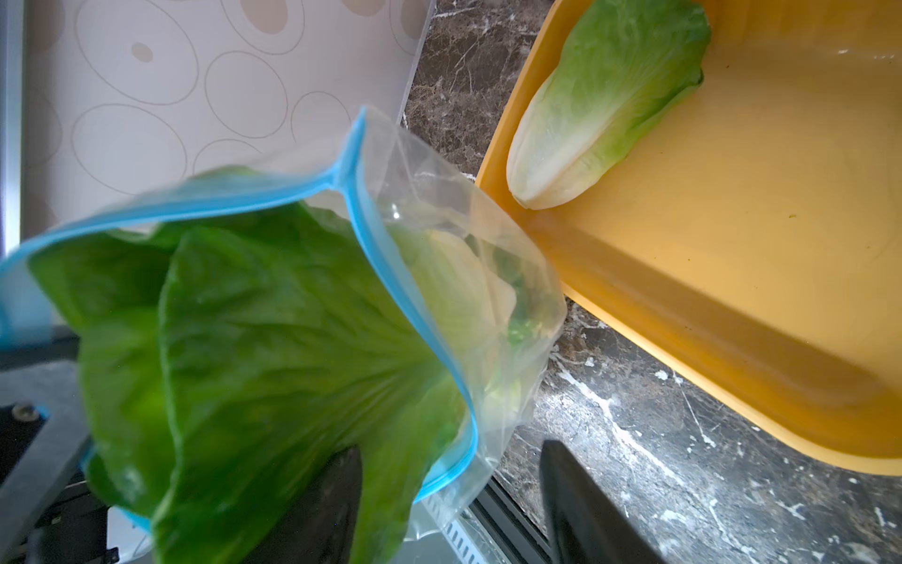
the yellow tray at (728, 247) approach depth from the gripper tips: 0.181 m
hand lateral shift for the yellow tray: 0.227 m to the right
